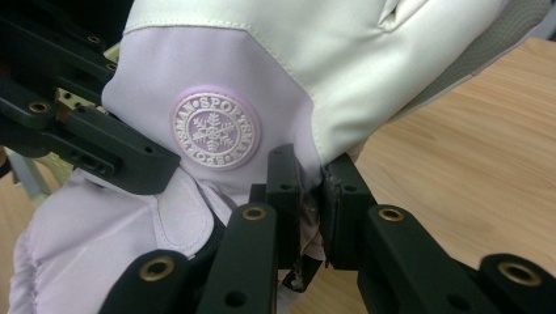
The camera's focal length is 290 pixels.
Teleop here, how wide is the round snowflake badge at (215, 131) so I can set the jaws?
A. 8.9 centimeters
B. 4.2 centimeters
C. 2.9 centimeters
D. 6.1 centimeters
C
